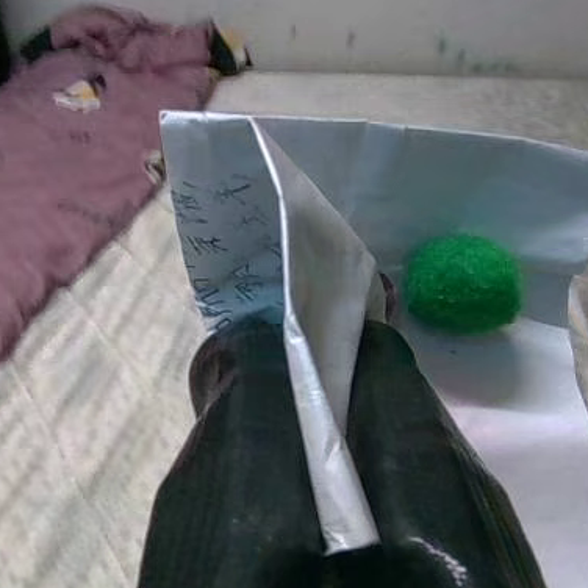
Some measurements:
Can the hand, opened 0.039 metres, get around the small green ball?
Yes.
Work out how far the small green ball is from the camera's viewpoint. Measure in m.
0.110
